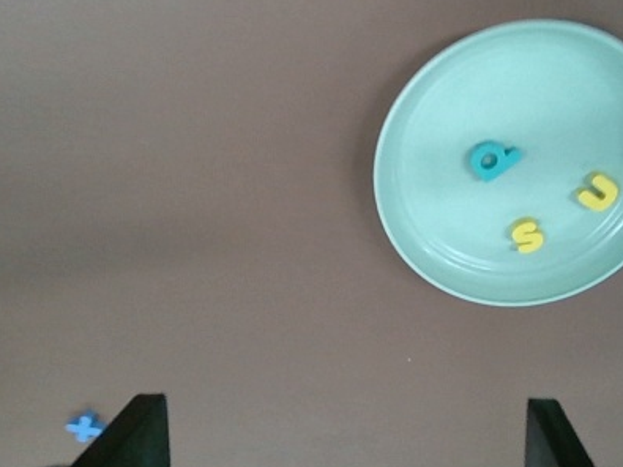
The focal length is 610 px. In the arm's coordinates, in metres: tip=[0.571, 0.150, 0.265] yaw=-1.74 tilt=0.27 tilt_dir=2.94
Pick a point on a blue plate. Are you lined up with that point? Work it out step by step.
Blue plate: pixel (549, 89)
Where the gripper would land: (375, 131)
Gap right in the picture ≈ 0.113 m
Gap up in the picture ≈ 0.029 m
Picture right, in the arm's axes = (cos(yaw), sin(yaw)) = (cos(-1.74), sin(-1.74)) = (-0.168, -0.986)
Picture up, in the arm's axes = (-sin(yaw), cos(yaw)) = (0.986, -0.168)
Move = gap right × picture right + gap up × picture up = 0.113 × (-0.168, -0.986) + 0.029 × (0.986, -0.168) = (0.010, -0.116) m
Goal = tip + move = (0.571, 0.150) + (0.010, -0.116) = (0.581, 0.034) m
Length of the move = √(0.010² + (-0.116)²) = 0.116 m
Lined up (within 0.02 m)? 0.116 ≥ 0.02, so no
